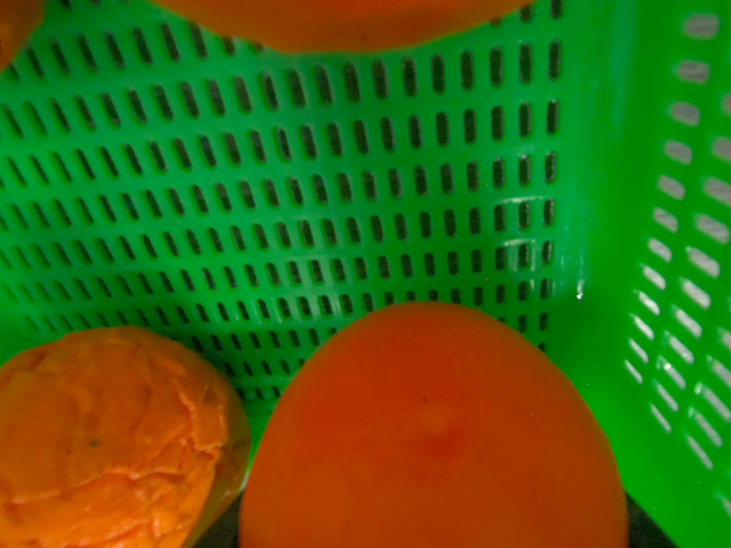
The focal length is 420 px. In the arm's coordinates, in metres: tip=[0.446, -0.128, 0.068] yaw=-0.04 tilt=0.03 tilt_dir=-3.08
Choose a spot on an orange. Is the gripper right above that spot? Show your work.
Orange: pixel (435, 514)
Where the gripper would land: (427, 361)
Offset right in the image ≈ 0.003 m
Offset up in the image ≈ 0.030 m, after correcting for the viewing angle (in raw pixels, the point is below the landing spot)
Image right, in the arm's axes = (cos(yaw), sin(yaw)) = (cos(-0.04), sin(-0.04)) = (0.999, -0.040)
Image up, in the arm's axes = (-sin(yaw), cos(yaw)) = (0.040, 0.999)
Move = offset right × image right + offset up × image up = 0.003 × (0.999, -0.040) + 0.030 × (0.040, 0.999) = (0.004, 0.030) m
New position = tip + move = (0.446, -0.128) + (0.004, 0.030) = (0.450, -0.098) m
Length of the move = √(0.004² + 0.030²) = 0.030 m
Lined up (within 0.02 m)? 0.030 ≥ 0.02, so no
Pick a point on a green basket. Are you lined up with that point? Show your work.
Green basket: pixel (695, 168)
Where the gripper would land: (427, 361)
Offset right in the image ≈ 0.051 m
Offset up in the image ≈ 0.067 m
Image right, in the arm's axes = (cos(yaw), sin(yaw)) = (cos(-0.04), sin(-0.04)) = (0.999, -0.040)
Image up, in the arm's axes = (-sin(yaw), cos(yaw)) = (0.040, 0.999)
Move = offset right × image right + offset up × image up = 0.051 × (0.999, -0.040) + 0.067 × (0.040, 0.999) = (0.054, 0.065) m
New position = tip + move = (0.446, -0.128) + (0.054, 0.065) = (0.500, -0.063) m
Length of the move = √(0.054² + 0.065²) = 0.085 m
Lined up (within 0.02 m)? 0.085 ≥ 0.02, so no
